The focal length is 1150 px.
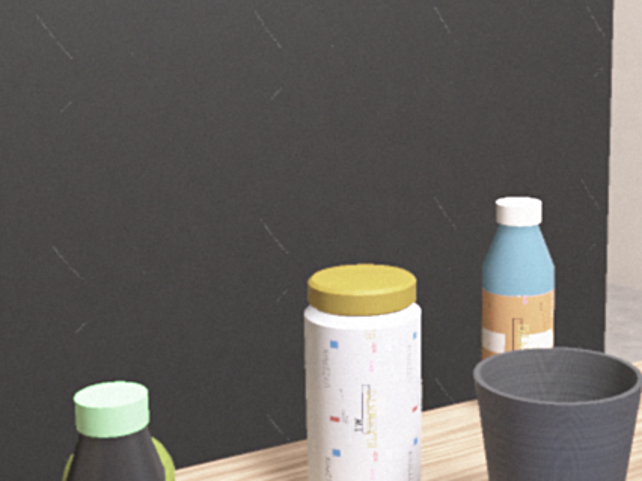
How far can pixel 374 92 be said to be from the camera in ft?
2.925

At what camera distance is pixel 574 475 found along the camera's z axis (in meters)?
0.554

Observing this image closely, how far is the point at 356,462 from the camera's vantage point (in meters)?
0.634

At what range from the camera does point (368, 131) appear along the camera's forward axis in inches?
35.26

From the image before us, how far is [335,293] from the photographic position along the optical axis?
0.619 meters

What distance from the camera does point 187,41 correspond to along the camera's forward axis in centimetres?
81.5
